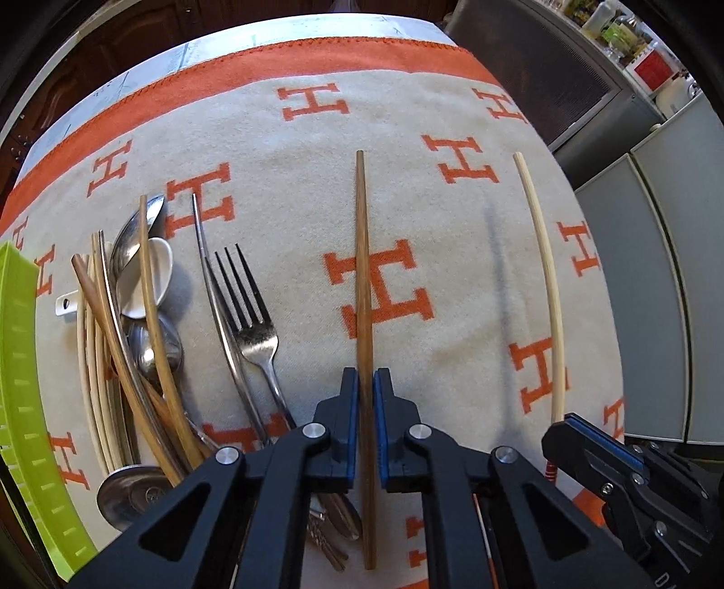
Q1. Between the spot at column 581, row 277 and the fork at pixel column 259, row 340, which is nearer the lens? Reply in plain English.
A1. For the fork at pixel column 259, row 340 versus the spot at column 581, row 277, closer to the camera is the fork at pixel column 259, row 340.

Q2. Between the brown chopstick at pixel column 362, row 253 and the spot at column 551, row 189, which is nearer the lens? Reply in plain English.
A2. For the spot at column 551, row 189 versus the brown chopstick at pixel column 362, row 253, closer to the camera is the brown chopstick at pixel column 362, row 253.

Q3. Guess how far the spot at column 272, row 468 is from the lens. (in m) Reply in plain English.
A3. The z-distance from the camera to the spot at column 272, row 468 is 0.06 m.

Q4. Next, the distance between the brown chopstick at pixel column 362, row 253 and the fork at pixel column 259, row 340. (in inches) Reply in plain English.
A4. The vector from the brown chopstick at pixel column 362, row 253 to the fork at pixel column 259, row 340 has a length of 3 in.

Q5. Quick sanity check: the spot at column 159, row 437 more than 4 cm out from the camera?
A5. Yes

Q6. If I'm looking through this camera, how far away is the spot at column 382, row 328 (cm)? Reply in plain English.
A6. From where the picture was taken, the spot at column 382, row 328 is about 14 cm away.

